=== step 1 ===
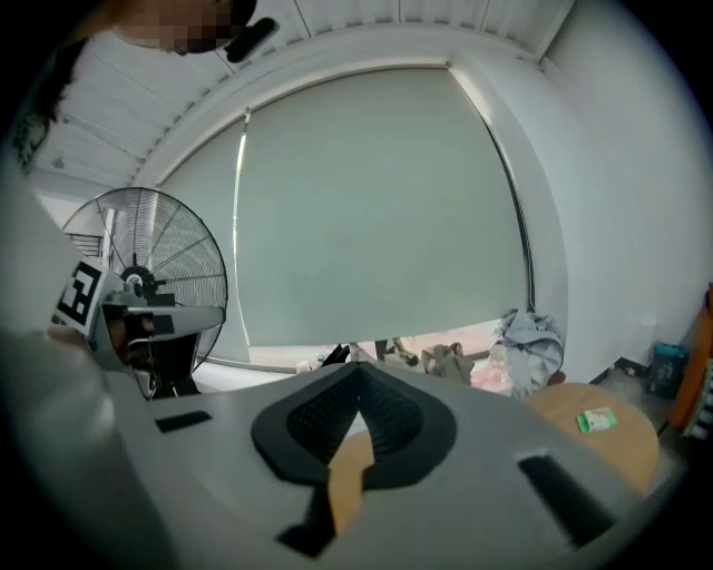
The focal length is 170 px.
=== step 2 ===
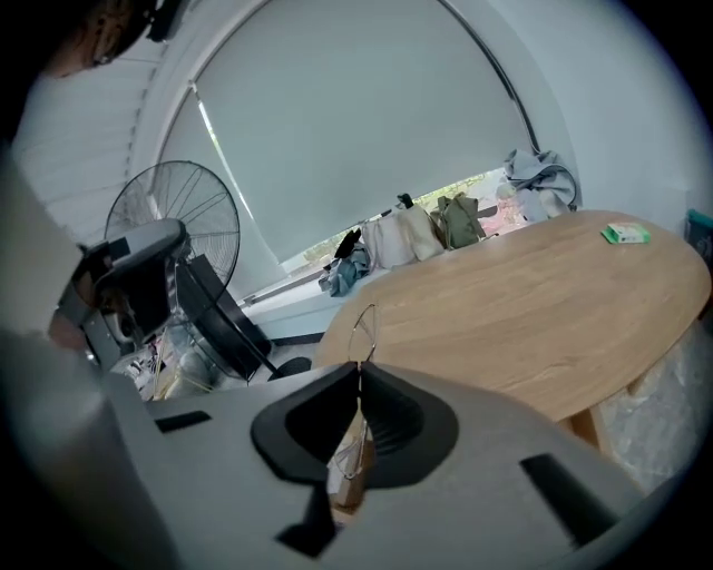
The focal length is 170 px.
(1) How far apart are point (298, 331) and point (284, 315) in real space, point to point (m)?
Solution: 0.173 m
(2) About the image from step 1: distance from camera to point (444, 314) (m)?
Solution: 0.805 m
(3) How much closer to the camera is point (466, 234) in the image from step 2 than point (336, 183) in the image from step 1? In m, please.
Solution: 0.271 m
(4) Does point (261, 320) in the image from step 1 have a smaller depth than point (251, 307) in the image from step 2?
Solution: yep
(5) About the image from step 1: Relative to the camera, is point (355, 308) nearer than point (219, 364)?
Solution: yep
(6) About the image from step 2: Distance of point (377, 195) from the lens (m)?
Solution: 0.835 m
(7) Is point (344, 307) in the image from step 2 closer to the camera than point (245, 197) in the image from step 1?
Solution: yep
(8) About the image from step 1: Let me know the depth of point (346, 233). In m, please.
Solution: 0.863 m
